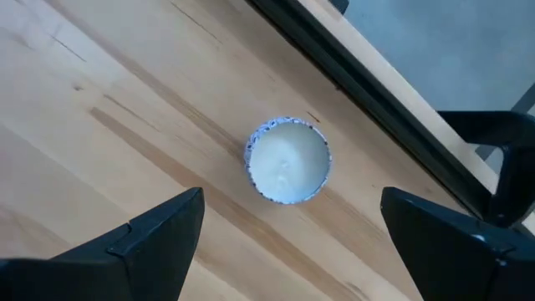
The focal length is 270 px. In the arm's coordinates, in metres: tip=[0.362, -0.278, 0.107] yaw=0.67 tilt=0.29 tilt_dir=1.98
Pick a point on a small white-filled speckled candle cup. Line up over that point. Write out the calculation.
Small white-filled speckled candle cup: pixel (287, 160)
Going straight down, the gripper lands at: (278, 167)
Error right in the image ≈ 0.007 m
Error up in the image ≈ 0.005 m
Image right, in the arm's axes = (cos(yaw), sin(yaw)) = (cos(0.67), sin(0.67)) = (0.784, 0.621)
Image up, in the arm's axes = (-sin(yaw), cos(yaw)) = (-0.621, 0.784)
Move = error right × image right + error up × image up = 0.007 × (0.784, 0.621) + 0.005 × (-0.621, 0.784) = (0.002, 0.008) m
Target = tip + move = (0.362, -0.278) + (0.002, 0.008) = (0.364, -0.270) m
Length of the move = √(0.002² + 0.008²) = 0.008 m
Already lined up (within 0.02 m)? 0.008 < 0.02, so yes
